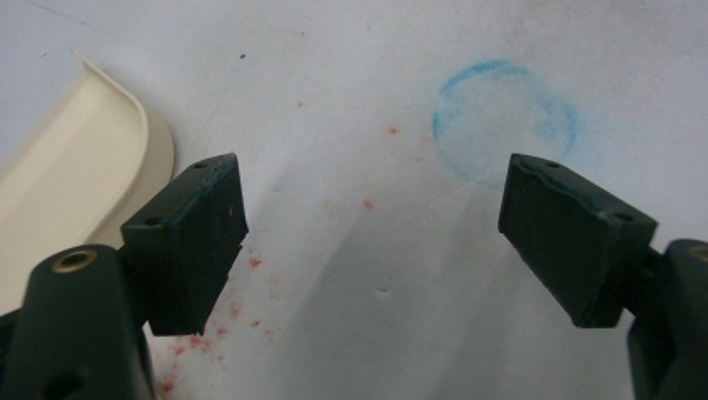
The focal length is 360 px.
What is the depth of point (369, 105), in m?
0.14
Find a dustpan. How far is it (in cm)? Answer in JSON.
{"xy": [94, 160], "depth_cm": 16.6}
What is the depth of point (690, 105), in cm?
10.8
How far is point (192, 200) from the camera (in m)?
0.08
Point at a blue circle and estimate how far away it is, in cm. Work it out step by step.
Location: (505, 120)
Opposite edges: (438, 149), (553, 95)
Size in the image = √((553 - 438)² + (149 - 95)²) = 127 px
Real size ≈ 4.2 cm
Depth = focal length × real size / size in the image = 360 × 4.2 / 127 = 11.9 cm
